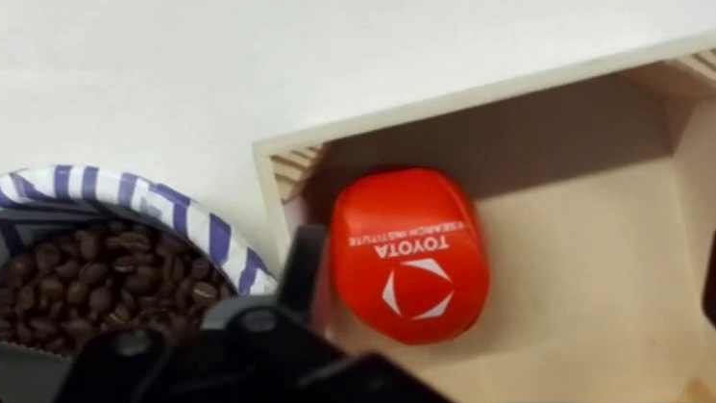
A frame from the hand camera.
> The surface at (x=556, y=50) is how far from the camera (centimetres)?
Approx. 24.1 centimetres
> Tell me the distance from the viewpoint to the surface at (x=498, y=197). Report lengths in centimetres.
Approx. 24.9 centimetres
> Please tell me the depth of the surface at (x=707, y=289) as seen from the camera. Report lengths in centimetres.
Approx. 15.7 centimetres
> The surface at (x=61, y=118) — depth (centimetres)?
Approx. 26.1 centimetres
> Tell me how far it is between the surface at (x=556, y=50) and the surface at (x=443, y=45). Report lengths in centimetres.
Approx. 3.9 centimetres
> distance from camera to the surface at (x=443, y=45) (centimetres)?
Approx. 24.5 centimetres
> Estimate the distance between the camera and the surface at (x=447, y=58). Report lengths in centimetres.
Approx. 24.5 centimetres
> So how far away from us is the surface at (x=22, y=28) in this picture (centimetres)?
Approx. 25.8 centimetres
